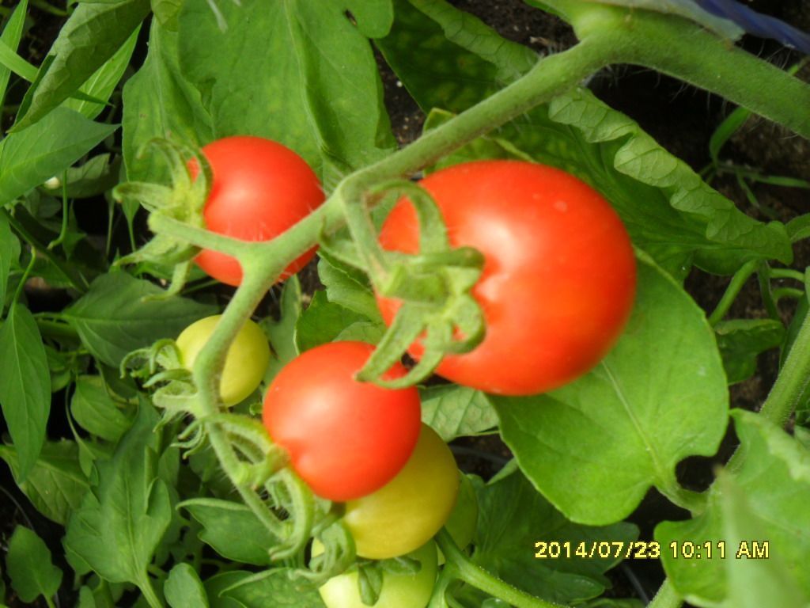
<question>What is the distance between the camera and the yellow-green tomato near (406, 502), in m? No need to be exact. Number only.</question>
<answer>0.24</answer>
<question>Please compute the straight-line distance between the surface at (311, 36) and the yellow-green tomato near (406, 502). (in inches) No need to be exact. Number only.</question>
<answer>4</answer>
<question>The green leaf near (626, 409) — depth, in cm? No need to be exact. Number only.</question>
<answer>24</answer>
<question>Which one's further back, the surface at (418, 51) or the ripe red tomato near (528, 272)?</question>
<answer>surface at (418, 51)</answer>
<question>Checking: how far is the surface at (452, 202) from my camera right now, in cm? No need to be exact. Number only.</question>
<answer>21</answer>
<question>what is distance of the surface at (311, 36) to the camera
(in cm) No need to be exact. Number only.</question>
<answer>26</answer>
